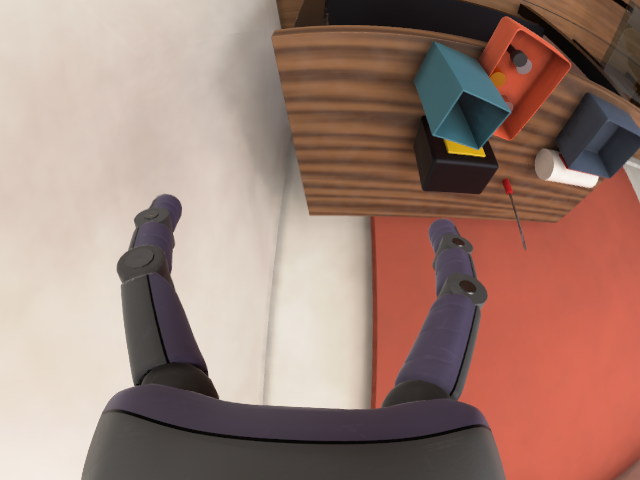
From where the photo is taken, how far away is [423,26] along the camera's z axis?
0.71 metres

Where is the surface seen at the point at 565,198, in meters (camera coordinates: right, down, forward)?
(0.845, -0.143, 0.654)

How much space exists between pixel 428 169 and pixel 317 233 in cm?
64.7

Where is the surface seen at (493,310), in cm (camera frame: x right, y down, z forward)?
(58.4, 23.7, 76.1)

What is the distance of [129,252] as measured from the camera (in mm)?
81

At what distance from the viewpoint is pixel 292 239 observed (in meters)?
1.06

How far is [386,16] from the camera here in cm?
69.9

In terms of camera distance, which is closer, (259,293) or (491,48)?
(491,48)

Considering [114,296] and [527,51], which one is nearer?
[114,296]

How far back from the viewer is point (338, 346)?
2.881 ft

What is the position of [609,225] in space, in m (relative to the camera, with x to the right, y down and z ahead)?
(1.512, -0.076, 0.828)

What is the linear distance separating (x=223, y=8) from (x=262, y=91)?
36.2cm

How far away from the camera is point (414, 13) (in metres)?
0.67

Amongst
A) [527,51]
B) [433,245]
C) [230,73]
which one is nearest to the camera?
[433,245]

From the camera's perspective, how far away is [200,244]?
47.1 centimetres

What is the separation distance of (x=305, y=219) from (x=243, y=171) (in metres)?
0.45

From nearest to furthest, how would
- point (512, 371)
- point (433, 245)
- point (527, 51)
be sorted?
point (433, 245)
point (527, 51)
point (512, 371)

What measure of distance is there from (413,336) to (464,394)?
26.4cm

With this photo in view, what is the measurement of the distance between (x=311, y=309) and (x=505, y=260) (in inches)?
29.02

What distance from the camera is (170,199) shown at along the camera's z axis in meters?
0.12

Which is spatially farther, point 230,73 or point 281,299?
point 281,299

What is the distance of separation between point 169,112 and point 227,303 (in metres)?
0.42

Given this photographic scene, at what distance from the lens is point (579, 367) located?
2.008 feet
